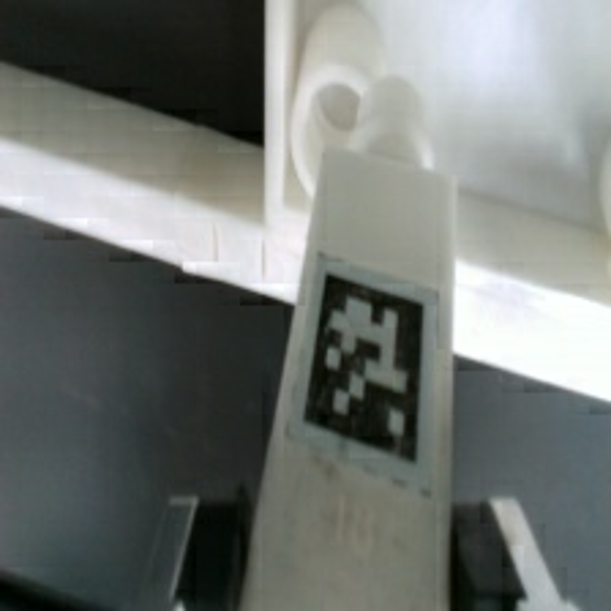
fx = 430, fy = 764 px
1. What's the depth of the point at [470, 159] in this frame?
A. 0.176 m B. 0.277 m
A. 0.176 m
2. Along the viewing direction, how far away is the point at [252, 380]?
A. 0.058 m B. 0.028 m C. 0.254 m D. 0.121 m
C. 0.254 m
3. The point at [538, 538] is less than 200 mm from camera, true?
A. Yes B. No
B. No
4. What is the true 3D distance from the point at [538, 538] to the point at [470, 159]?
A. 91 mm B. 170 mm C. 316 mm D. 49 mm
B. 170 mm
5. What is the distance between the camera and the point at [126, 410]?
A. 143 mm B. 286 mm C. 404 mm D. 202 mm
B. 286 mm
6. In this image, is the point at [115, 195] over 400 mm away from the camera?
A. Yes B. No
B. No
